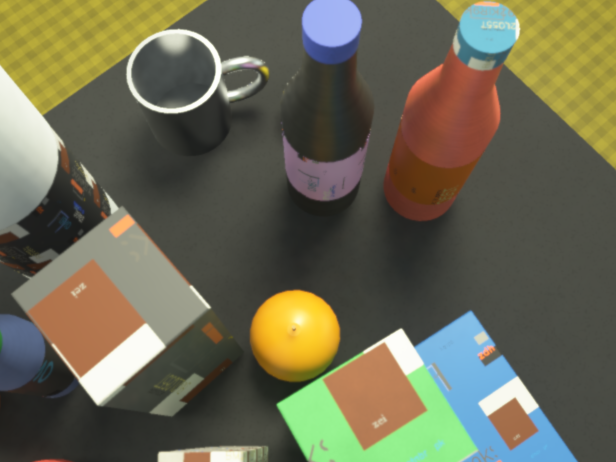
Distance from camera: which is greater, the box at pixel (128, 320) or the bottle at pixel (327, 111)?
the bottle
Length of the straight line joining the bottle at pixel (327, 111) and the mug at pixel (181, 83), in inches?
9.0 inches
If I'm looking through this camera, how far away is the mug at pixel (181, 83), in inches?
23.1 inches
Is the spot at pixel (185, 379) or the spot at pixel (477, 182) the nearer one?
the spot at pixel (185, 379)
From the spot at pixel (465, 73), how far is the spot at pixel (477, 182), in inches?
8.4 inches
depth from camera for the spot at pixel (465, 73)
Answer in inches.
14.3 inches
The spot at pixel (201, 166) or the spot at pixel (116, 217), farther from camera?
the spot at pixel (201, 166)
